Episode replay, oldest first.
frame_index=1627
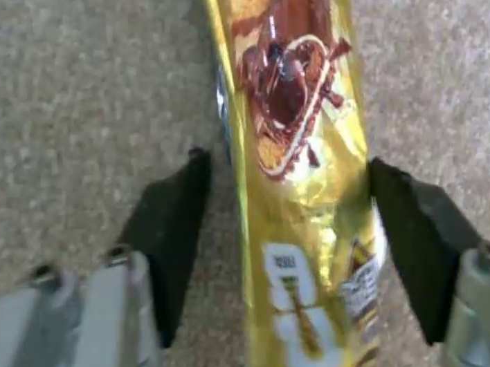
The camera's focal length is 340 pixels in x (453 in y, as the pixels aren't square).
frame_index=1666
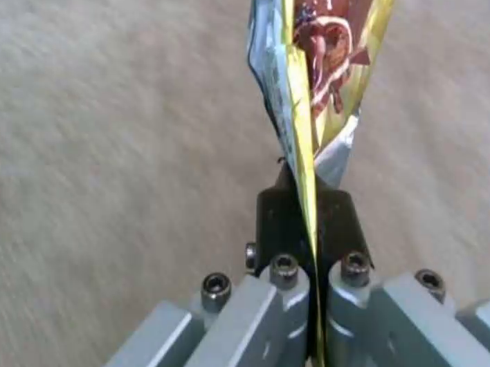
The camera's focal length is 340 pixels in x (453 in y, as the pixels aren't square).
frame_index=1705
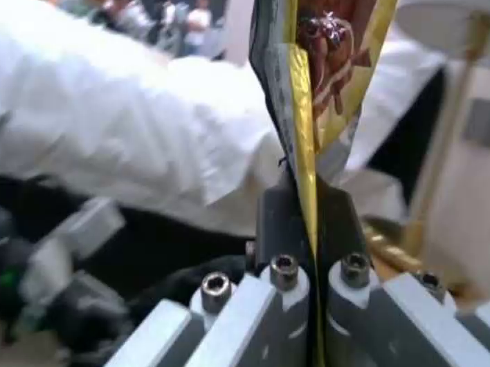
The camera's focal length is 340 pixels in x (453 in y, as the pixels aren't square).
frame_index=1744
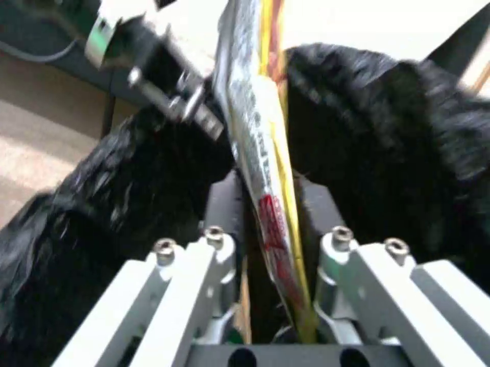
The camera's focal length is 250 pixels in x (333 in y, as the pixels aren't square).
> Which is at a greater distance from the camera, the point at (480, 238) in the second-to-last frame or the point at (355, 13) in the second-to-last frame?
Looks like the point at (480, 238) in the second-to-last frame.
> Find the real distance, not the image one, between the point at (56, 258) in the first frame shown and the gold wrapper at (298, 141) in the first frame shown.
approx 3.3 in
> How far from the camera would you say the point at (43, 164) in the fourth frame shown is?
Looks like 26.2 in.
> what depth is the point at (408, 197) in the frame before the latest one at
Around 40.1 in.
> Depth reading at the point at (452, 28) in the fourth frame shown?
About 31.1 in from the camera.
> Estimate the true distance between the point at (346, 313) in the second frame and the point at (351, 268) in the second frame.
Straight line: 0.4 in.
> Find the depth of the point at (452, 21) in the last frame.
31.1 in from the camera.
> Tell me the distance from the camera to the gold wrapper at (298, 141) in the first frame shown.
It's about 4.6 in away.
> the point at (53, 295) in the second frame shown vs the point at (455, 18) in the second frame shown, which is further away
It's the point at (455, 18) in the second frame shown.
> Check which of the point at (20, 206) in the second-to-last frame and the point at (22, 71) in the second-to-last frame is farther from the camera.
My answer is the point at (20, 206) in the second-to-last frame.
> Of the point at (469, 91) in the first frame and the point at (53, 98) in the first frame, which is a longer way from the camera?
The point at (469, 91) in the first frame is the more distant one.
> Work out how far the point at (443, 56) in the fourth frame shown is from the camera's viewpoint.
Roughly 32.4 in from the viewpoint.
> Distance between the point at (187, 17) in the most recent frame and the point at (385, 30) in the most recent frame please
About 25.5 in, straight-line.
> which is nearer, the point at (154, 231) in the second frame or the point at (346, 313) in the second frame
That would be the point at (346, 313) in the second frame.
